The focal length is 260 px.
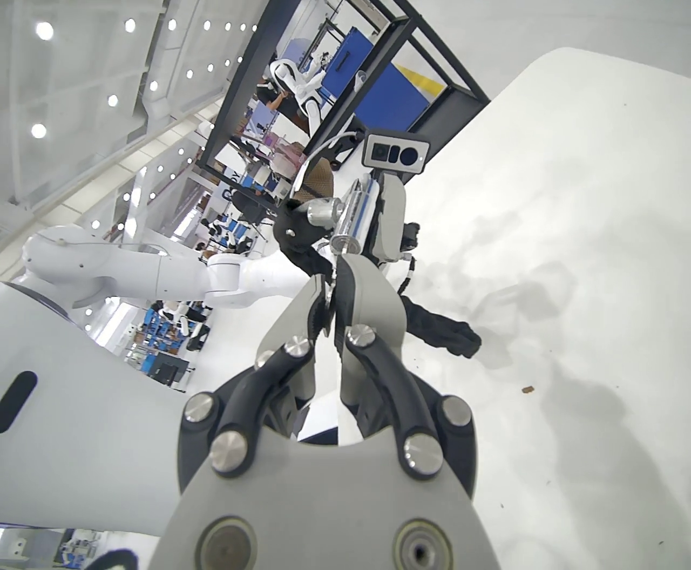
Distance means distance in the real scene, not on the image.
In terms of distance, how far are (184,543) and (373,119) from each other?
2.18 m

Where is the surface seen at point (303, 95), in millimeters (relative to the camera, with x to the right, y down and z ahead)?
(-351, -1949, 2732)

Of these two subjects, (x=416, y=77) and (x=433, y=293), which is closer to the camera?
(x=433, y=293)

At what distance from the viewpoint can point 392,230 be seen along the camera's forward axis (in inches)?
6.89

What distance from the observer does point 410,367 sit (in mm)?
352

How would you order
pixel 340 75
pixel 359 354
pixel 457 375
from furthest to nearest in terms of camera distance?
pixel 340 75, pixel 457 375, pixel 359 354

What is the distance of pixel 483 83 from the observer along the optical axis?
5.005ft

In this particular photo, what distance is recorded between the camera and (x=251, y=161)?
3.561 ft

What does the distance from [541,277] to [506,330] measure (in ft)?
0.23

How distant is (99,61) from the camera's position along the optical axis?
2823 millimetres

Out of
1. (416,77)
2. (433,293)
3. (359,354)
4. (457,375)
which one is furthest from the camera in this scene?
(416,77)

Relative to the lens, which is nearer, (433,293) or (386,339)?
(386,339)

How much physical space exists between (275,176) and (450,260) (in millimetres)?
945

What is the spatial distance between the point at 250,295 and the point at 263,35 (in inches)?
30.28

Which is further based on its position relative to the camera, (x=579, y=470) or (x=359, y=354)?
(x=579, y=470)

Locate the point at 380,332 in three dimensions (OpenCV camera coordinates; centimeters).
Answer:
(1.7, 2.3, 9.9)

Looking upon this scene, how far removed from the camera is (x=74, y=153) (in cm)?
326.5

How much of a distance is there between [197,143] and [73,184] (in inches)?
102.91

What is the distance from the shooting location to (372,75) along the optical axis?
77.4cm

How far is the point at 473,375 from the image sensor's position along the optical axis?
0.28 m

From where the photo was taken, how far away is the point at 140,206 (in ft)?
15.26

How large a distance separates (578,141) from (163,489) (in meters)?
0.72

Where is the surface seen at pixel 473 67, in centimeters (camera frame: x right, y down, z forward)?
(98.8, -147.7, 171.2)
